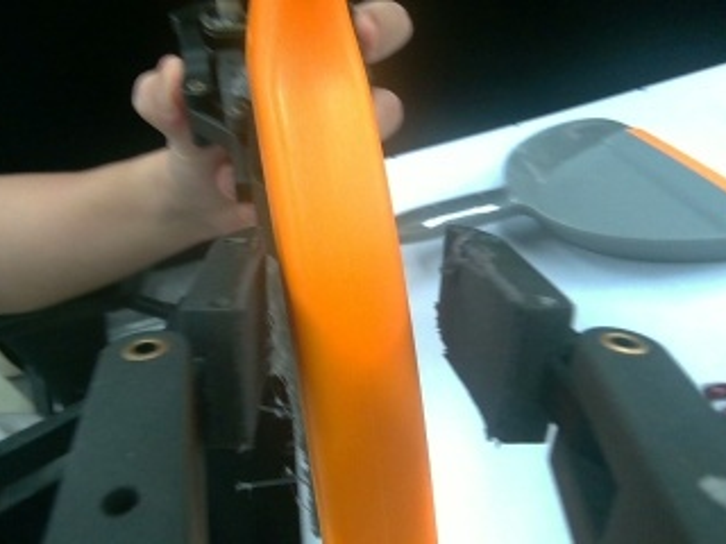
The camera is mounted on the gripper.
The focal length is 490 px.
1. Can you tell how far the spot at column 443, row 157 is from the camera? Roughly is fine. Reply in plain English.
The image puts the spot at column 443, row 157 at a depth of 0.47 metres.
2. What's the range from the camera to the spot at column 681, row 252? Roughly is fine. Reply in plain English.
The estimated depth of the spot at column 681, row 252 from the camera is 0.31 metres.
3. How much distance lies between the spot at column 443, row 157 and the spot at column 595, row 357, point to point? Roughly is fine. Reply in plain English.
The spot at column 443, row 157 and the spot at column 595, row 357 sit about 0.42 metres from each other.
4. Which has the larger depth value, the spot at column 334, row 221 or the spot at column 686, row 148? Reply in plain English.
For the spot at column 334, row 221 versus the spot at column 686, row 148, the deeper object is the spot at column 686, row 148.
